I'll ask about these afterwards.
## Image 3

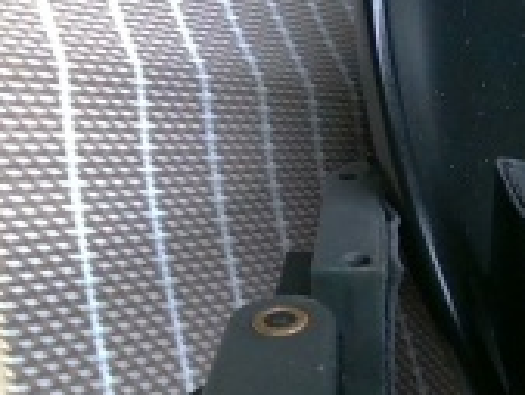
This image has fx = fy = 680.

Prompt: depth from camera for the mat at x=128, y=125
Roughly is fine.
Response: 5 in

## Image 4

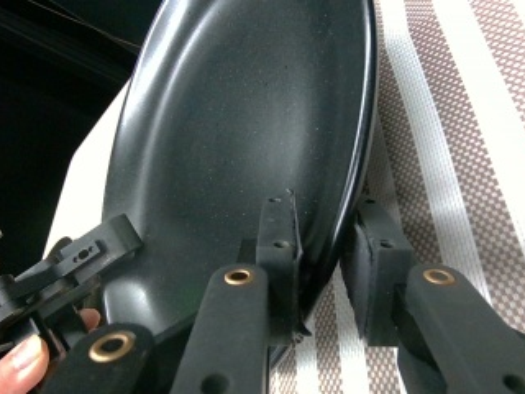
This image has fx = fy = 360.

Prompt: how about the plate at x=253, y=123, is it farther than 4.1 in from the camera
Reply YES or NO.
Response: YES

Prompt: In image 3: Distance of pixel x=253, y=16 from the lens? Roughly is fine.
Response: 6 in

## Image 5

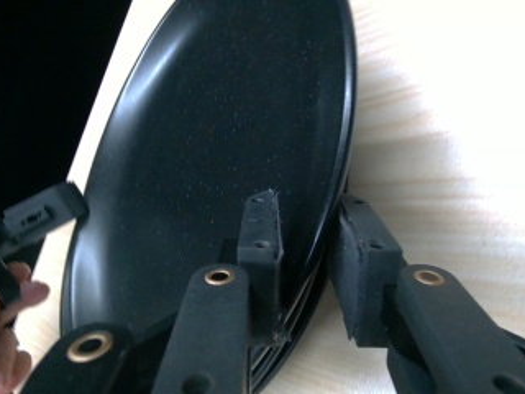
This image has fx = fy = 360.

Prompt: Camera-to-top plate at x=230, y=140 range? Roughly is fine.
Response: 7 in

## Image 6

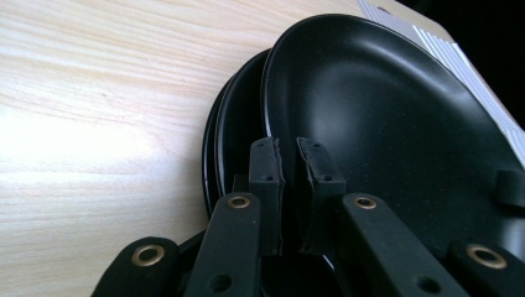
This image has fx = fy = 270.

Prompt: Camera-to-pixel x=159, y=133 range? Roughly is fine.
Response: 6 in

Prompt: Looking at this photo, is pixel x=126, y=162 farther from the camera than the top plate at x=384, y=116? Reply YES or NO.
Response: NO

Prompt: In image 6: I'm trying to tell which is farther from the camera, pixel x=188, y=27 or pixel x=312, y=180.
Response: Pixel x=188, y=27

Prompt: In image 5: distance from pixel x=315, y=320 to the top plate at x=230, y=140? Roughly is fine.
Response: 4 in

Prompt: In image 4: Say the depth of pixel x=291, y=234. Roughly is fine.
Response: 3 in

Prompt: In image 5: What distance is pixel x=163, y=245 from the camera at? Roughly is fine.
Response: 8 in

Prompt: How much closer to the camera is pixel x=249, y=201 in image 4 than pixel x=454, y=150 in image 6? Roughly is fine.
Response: 2 in

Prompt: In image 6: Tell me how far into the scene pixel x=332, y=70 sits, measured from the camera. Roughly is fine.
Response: 8 in

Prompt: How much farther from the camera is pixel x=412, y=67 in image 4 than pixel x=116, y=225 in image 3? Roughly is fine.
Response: 1 in

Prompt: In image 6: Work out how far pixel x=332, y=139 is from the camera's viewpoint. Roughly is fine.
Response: 7 in

